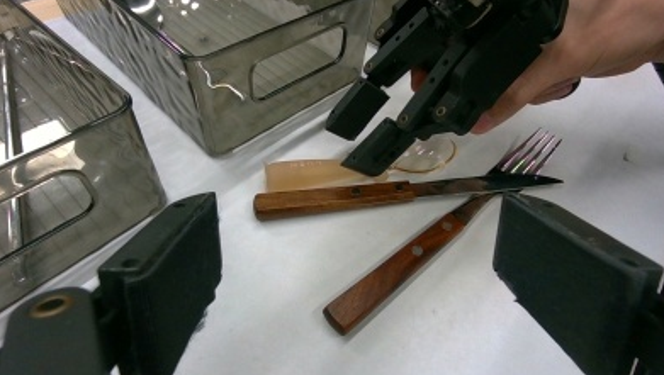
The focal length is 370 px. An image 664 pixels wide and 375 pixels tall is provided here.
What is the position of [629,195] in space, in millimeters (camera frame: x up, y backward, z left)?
(-6, -256, -207)

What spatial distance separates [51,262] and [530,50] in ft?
0.806

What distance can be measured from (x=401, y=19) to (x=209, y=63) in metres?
0.112

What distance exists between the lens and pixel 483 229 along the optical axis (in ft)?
0.747

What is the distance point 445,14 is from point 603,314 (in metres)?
0.164

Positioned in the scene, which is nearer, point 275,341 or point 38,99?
point 275,341

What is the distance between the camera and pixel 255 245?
8.24 inches

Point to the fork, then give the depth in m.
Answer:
(428, 250), 0.205 m

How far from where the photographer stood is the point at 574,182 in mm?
259

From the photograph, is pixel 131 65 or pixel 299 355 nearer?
pixel 299 355

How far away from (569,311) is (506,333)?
13.0 centimetres

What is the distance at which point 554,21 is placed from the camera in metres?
0.157

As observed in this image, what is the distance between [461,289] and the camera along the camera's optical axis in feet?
0.662

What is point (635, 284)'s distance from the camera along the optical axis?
0.203 ft

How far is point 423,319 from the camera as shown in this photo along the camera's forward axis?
0.622 feet

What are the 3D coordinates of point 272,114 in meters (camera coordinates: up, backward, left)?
(0.051, -0.256, 0.041)

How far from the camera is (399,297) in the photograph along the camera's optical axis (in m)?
0.196

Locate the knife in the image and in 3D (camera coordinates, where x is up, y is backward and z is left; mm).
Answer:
[377, 195], at (-5, -226, -28)

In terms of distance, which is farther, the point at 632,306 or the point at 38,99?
the point at 38,99
